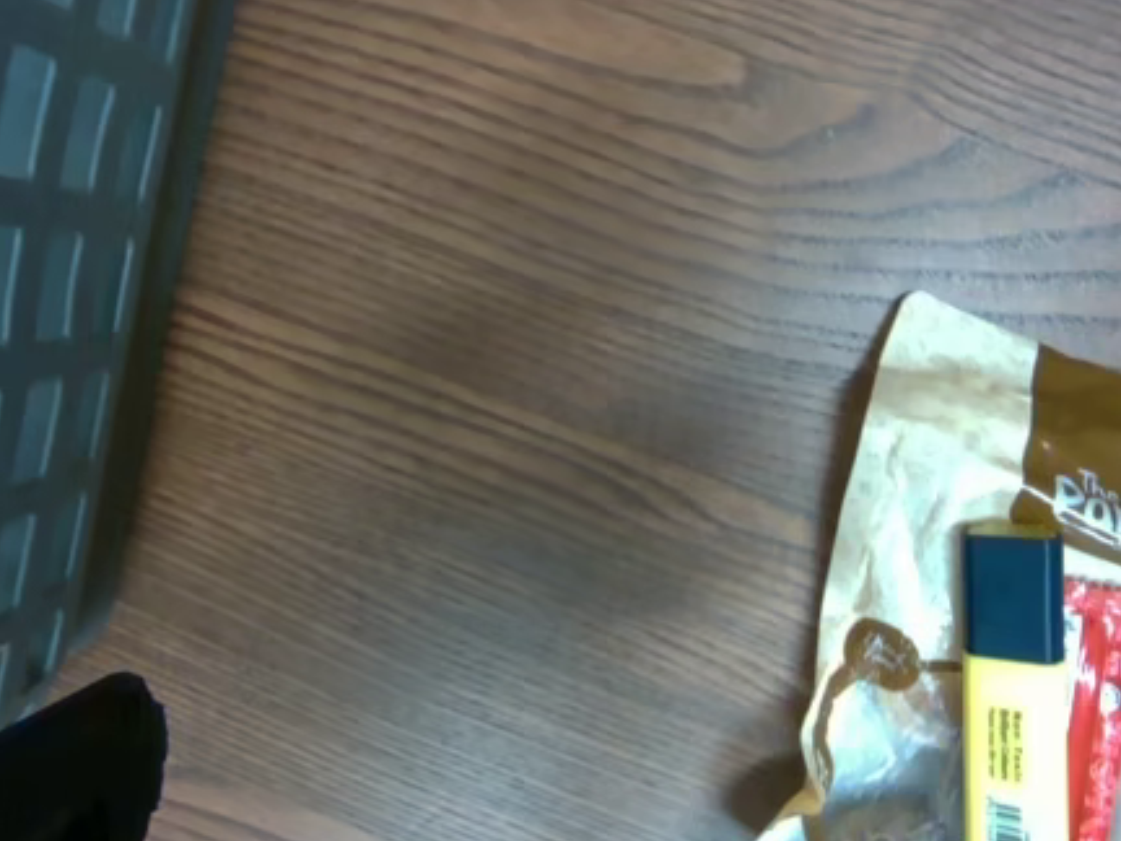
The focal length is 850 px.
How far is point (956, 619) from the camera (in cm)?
23.7
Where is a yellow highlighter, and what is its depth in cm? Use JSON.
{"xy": [1013, 554], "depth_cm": 21.9}
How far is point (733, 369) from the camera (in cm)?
26.2
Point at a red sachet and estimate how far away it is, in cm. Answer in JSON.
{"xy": [1111, 611], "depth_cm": 22.6}
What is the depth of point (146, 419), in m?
0.278
